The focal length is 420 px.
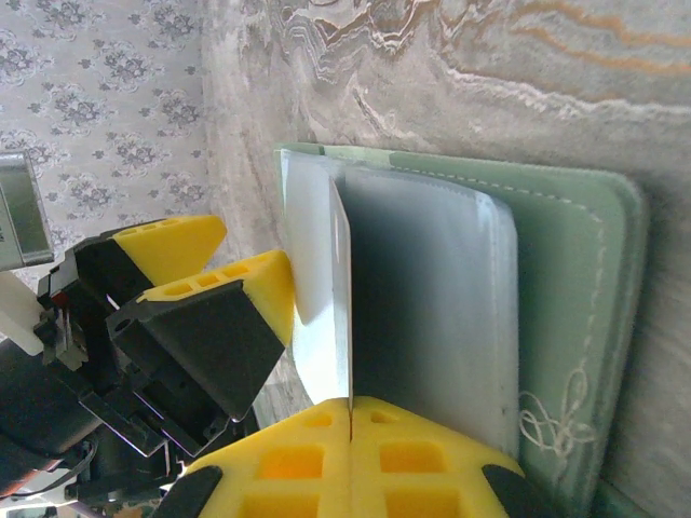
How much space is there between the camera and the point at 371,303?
0.359 ft

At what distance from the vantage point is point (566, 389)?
0.061 m

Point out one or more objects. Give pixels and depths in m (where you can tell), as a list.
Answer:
- card holder (561, 248): 0.059 m
- credit card (349, 291)

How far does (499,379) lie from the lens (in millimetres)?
69

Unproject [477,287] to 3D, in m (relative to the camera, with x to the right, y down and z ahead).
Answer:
(0.022, 0.005, 0.071)

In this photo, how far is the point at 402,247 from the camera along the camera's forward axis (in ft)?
0.305

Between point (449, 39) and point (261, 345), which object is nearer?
point (449, 39)

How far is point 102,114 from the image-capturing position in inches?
22.36

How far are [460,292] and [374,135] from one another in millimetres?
56

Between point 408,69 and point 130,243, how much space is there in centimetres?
20.4

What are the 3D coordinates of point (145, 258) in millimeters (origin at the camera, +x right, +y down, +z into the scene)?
(-119, -1, 247)

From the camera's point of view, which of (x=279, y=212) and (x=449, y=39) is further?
(x=279, y=212)

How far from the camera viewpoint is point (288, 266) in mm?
184

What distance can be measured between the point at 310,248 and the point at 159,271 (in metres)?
0.143

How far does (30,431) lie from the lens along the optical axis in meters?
0.170

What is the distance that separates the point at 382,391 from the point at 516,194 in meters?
0.063

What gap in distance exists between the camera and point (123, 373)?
16.4cm

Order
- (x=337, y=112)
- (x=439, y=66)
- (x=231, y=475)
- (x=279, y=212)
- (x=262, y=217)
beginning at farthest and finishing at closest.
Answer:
(x=262, y=217)
(x=279, y=212)
(x=337, y=112)
(x=439, y=66)
(x=231, y=475)
